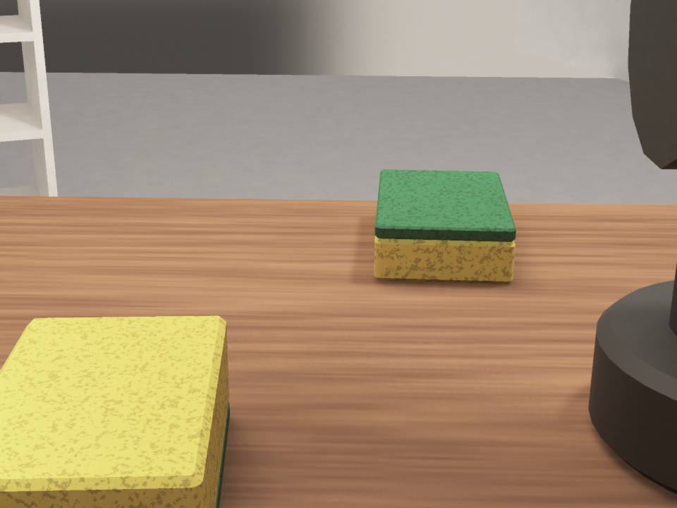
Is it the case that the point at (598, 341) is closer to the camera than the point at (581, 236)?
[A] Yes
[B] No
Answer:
[A]
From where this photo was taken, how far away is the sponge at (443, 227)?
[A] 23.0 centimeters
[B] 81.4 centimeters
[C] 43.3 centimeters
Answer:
[C]
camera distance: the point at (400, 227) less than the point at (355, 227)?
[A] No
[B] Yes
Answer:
[B]
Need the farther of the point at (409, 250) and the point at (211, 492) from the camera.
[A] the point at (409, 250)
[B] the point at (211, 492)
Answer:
[A]
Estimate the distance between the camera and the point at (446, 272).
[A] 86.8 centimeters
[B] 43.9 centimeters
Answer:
[B]
